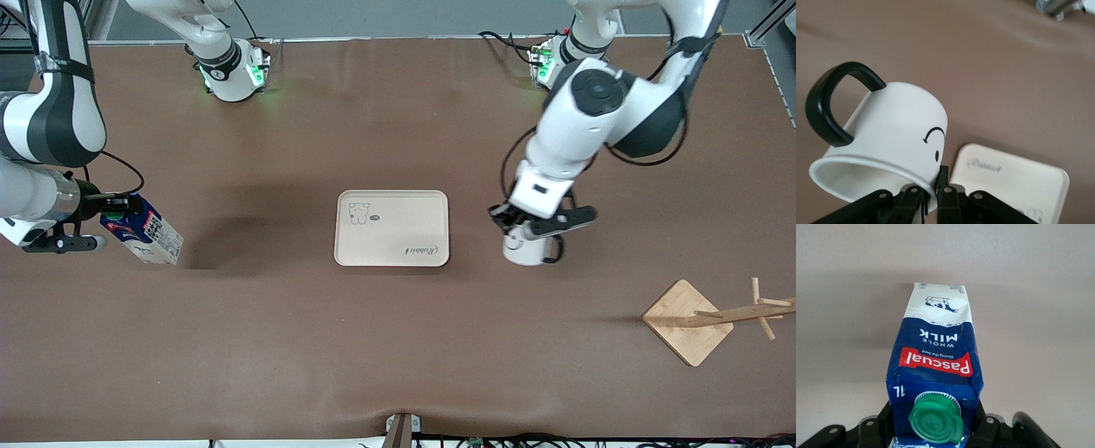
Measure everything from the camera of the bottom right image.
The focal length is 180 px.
Q: Seen from the camera, which is farther off, point 994,432 or the milk @ 933,364?
A: The milk @ 933,364.
Q: Give me the range from the camera to the ribbed green plastic cap @ 935,419.
A: Approx. 10.5 centimetres.
Q: How far away from the viewer does point 1039,375 sit?
A: Approx. 46.6 centimetres.
Q: Is point 978,368 farther from the camera than point 1043,268, or is it the other way around?
A: Point 1043,268.
Q: Now determine: point 1083,238 or point 933,344, which is farther from the camera?
A: Point 1083,238.
Q: how far away is point 1087,242 from the camera in this shot
A: Approx. 34.6 centimetres.
Q: What's the distance between point 933,344 and the milk @ 933,364?
A: Approx. 2.2 centimetres.
